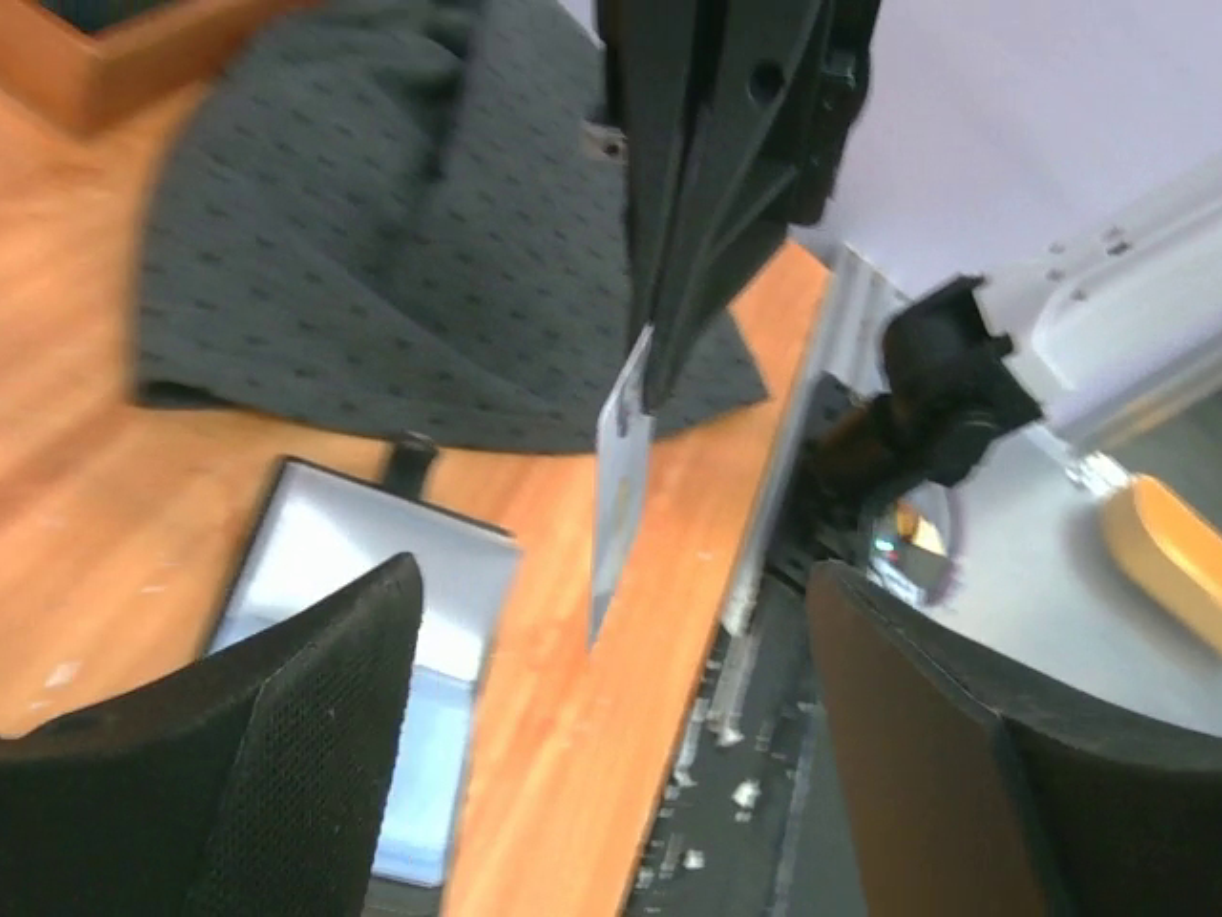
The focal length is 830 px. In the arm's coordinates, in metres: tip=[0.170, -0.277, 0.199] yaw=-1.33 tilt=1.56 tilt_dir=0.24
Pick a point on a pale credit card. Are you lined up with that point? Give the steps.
Pale credit card: at (627, 421)
Going straight down, the gripper lands at: (341, 831)
Offset right in the image ≈ 0.013 m
Offset up in the image ≈ 0.060 m
Image right, in the arm's axes = (cos(yaw), sin(yaw)) = (cos(-1.33), sin(-1.33)) = (0.238, -0.971)
Image up, in the arm's axes = (-sin(yaw), cos(yaw)) = (0.971, 0.238)
Move = offset right · image right + offset up · image up = 0.013 · (0.238, -0.971) + 0.060 · (0.971, 0.238) = (0.061, 0.002) m
Target = tip + move = (0.170, -0.277) + (0.061, 0.002) = (0.231, -0.275) m
Length of the move = √(0.061² + 0.002²) = 0.061 m
Lined up (within 0.02 m)? 0.061 ≥ 0.02, so no
